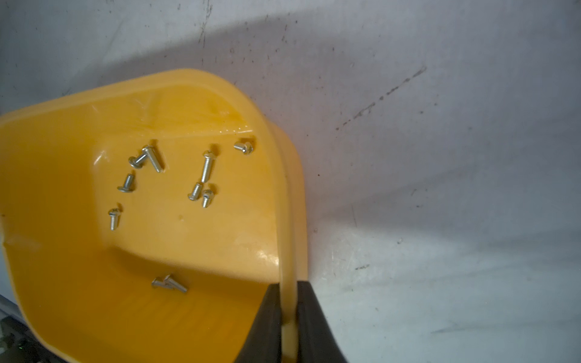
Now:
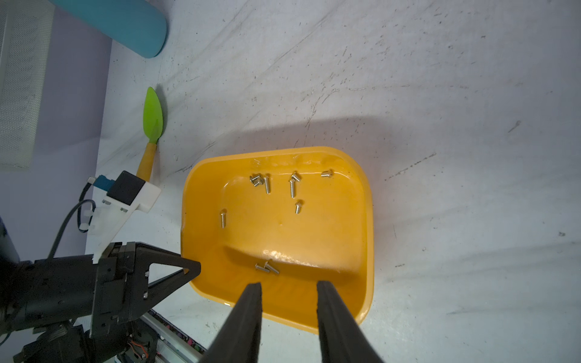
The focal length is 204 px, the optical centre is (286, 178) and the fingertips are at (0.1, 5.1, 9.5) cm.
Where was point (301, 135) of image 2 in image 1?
[194, 59]
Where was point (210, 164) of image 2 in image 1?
[18, 122]
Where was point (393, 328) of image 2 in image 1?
[354, 352]
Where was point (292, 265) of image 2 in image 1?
[208, 275]
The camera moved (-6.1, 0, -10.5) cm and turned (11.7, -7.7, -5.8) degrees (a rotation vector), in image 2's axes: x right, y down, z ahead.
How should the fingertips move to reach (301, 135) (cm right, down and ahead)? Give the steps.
Same point in image 1: (194, 59)
Lens distortion: small
Without the rotation = (194, 59) rotated by (-11.7, 7.7, 5.8) degrees = (241, 107)
Parallax in x = 241 − 301 = -60 px
Pixels from centre = 241 − 286 = -45 px
Depth = (focal length × move right − pixels from centre × move ahead) / parallax = (204 × (-6.1) − (-45) × (-10.5)) / (-60) = (-1244.4 − 472.5) / (-60) = -1716.9 / (-60) = 28.6 cm
Right of the camera ≈ 2.0 cm
Down from the camera ≈ -5.7 cm
Offset = (right, down, depth) − fingertips = (2.0, -5.7, 28.6) − (0.1, 5.1, 9.5) = (1.9, -10.8, 19.1) cm
Is that point where the fingertips would close? no
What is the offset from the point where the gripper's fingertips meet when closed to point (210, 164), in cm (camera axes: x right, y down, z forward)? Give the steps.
Same point in image 1: (18, 122)
Lens distortion: small
Without the rotation = (18, 122) rotated by (-11.7, 7.7, 5.8) degrees = (94, 149)
Parallax in x = 94 − 210 = -116 px
Pixels from centre = 94 − 286 = -192 px
Depth = (focal length × move right − pixels from centre × move ahead) / parallax = (204 × (-6.1) − (-192) × (-10.5)) / (-116) = (-1244.4 − 2016) / (-116) = -3260.4 / (-116) = 28.1 cm
Right of the camera = (x − centre x) × depth / focal length = (210 − 286) × 28.1 / 204 = -10.5 cm
Down from the camera = (y − centre y) × depth / focal length = (164 − 178) × 28.1 / 204 = -1.9 cm
Offset = (right, down, depth) − fingertips = (-10.5, -1.9, 28.1) − (0.1, 5.1, 9.5) = (-10.6, -7.0, 18.6) cm
Is that point where the fingertips would close? no
